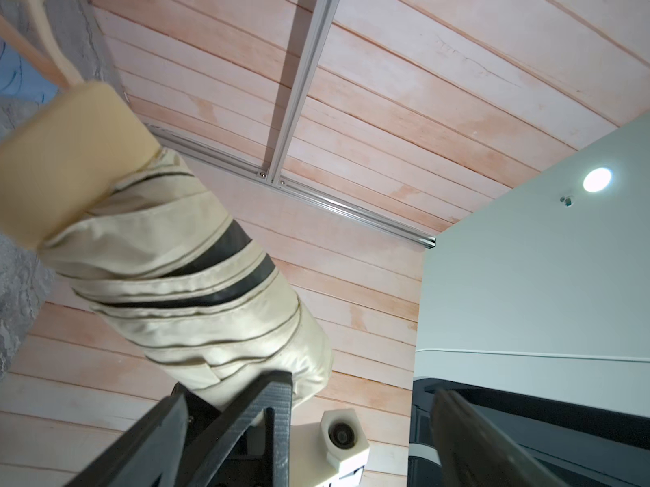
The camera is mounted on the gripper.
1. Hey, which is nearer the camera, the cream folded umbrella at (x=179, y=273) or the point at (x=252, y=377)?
cream folded umbrella at (x=179, y=273)
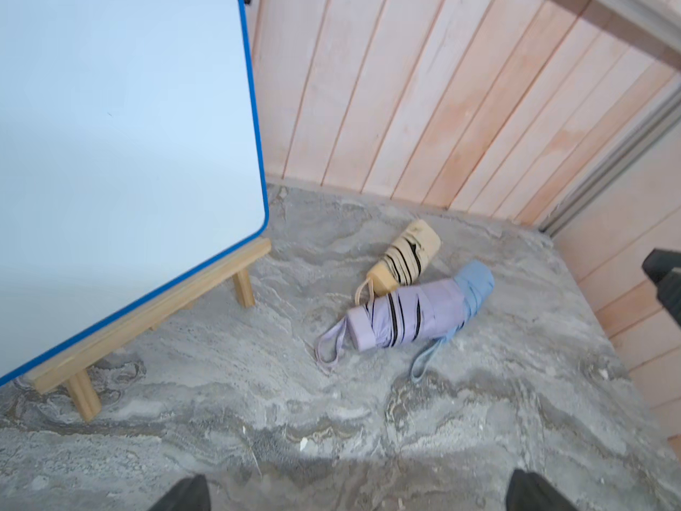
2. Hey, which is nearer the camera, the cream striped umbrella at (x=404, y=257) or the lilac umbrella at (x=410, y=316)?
lilac umbrella
